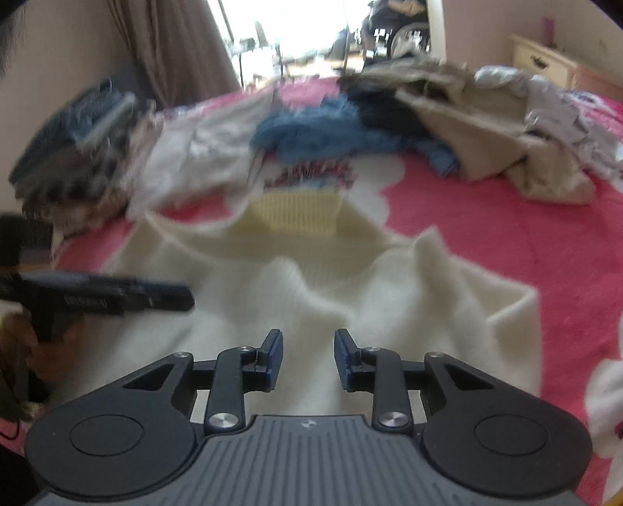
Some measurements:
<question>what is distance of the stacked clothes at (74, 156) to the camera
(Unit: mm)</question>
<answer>328 mm</answer>
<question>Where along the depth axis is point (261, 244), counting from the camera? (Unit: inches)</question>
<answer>10.9 in</answer>
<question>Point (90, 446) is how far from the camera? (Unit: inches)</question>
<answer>1.5 in</answer>
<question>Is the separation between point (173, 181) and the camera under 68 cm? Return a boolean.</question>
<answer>true</answer>
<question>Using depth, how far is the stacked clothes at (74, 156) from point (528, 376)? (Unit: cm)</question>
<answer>61.5 cm</answer>
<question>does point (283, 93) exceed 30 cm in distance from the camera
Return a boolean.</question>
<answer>true</answer>
